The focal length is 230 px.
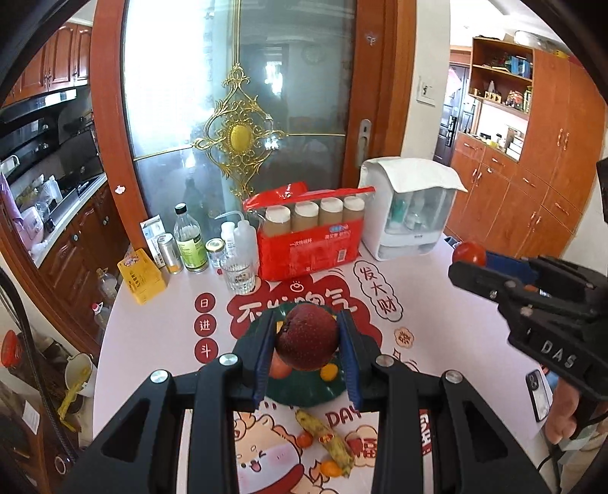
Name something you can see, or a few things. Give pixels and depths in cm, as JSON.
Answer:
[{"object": "spotty banana", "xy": [326, 437], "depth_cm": 29.7}, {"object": "table", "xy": [151, 342], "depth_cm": 43.9}, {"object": "dark red apple", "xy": [306, 337], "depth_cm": 10.2}, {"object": "green plate", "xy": [304, 395], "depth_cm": 37.7}]

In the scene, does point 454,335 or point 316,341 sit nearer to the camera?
point 316,341

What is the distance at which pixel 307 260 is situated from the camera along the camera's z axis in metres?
0.59

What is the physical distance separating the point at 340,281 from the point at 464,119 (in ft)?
8.78

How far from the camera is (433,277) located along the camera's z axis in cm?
63.5

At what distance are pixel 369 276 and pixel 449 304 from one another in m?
0.26

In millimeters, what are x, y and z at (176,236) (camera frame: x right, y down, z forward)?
(-327, -55, 543)

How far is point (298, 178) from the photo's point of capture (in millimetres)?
657

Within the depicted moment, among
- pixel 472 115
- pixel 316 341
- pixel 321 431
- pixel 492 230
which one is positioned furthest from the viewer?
pixel 472 115

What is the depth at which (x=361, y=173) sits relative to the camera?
61.6 cm

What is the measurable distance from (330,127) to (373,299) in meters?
0.48

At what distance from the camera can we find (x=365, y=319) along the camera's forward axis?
525mm

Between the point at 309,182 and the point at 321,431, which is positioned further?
the point at 309,182

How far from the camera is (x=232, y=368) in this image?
0.07 metres

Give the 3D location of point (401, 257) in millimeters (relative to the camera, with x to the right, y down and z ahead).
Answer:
(318, -2, 701)

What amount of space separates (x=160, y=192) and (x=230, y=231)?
0.24 metres

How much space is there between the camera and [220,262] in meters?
0.58

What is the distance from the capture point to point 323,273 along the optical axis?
638mm
